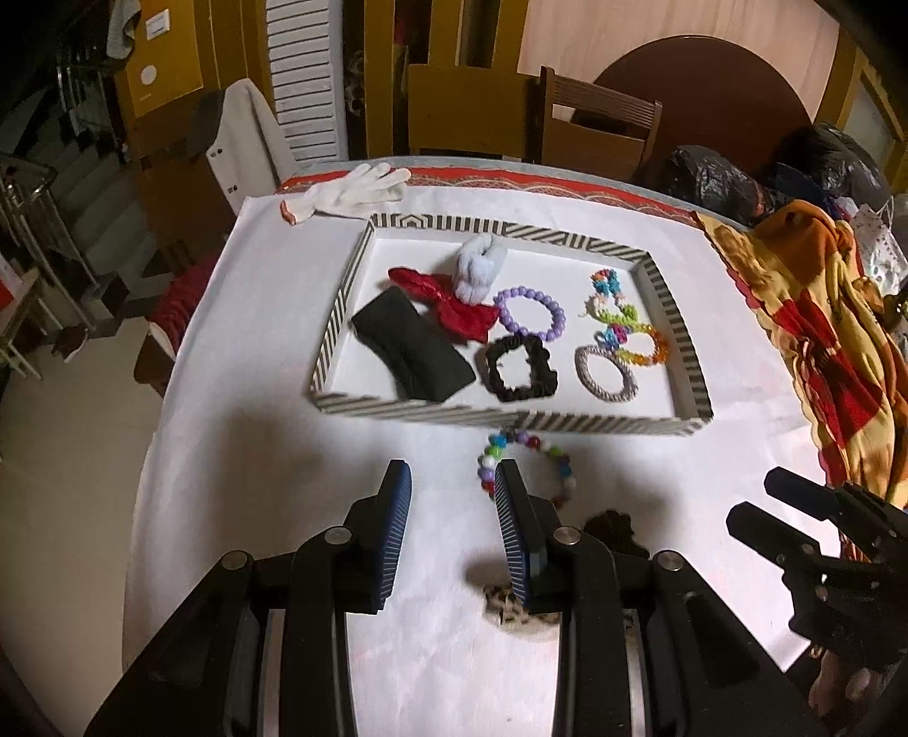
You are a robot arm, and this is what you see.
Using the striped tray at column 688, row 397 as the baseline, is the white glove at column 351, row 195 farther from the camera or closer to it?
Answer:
farther
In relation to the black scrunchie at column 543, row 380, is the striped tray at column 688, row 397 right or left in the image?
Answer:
right
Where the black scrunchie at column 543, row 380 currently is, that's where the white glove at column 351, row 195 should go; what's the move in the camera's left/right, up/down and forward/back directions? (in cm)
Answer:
right 21.3 centimeters, down 25.2 centimeters and back 13.8 centimeters
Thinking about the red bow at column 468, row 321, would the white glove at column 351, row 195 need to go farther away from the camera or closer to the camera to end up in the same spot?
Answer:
closer
